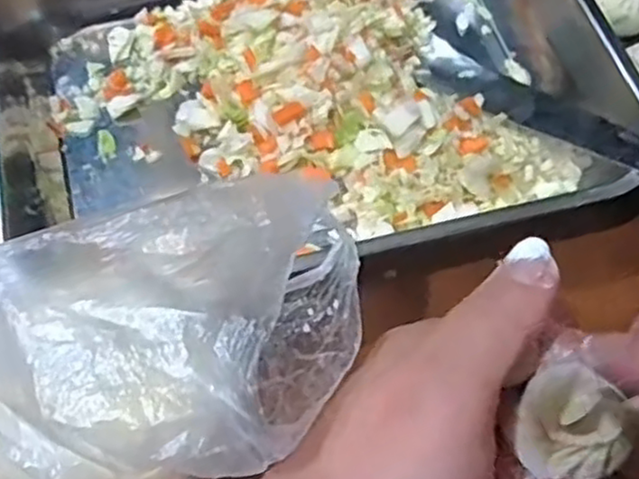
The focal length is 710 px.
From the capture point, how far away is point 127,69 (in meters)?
0.32

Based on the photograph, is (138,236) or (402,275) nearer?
(138,236)

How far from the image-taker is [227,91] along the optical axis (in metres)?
0.31

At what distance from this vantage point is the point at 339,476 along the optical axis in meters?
0.16

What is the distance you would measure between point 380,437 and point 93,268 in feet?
0.25

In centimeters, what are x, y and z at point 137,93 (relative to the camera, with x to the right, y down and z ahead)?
(-8.2, -6.6, 31.8)

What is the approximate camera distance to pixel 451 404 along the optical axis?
0.535 ft

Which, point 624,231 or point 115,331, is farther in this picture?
point 624,231

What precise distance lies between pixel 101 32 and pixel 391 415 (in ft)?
0.81

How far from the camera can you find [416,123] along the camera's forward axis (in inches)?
11.15

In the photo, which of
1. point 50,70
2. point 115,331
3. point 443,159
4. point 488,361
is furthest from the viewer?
point 50,70

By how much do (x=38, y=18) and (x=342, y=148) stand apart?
0.15m

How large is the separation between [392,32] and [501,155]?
79 millimetres

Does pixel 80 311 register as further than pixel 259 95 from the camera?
No

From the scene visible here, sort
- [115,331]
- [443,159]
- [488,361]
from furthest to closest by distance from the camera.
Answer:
[443,159] > [488,361] > [115,331]

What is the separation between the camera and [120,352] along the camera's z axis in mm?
146

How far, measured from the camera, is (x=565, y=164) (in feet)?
0.99

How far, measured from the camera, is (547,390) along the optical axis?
0.21m

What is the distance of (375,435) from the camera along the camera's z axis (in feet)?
0.54

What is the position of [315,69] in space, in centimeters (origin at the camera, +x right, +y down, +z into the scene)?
(-0.2, -7.0, 29.5)

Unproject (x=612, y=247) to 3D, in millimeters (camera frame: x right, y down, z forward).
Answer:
(121, 3, 302)

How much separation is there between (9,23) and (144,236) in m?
0.20

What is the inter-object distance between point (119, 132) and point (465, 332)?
0.643 ft
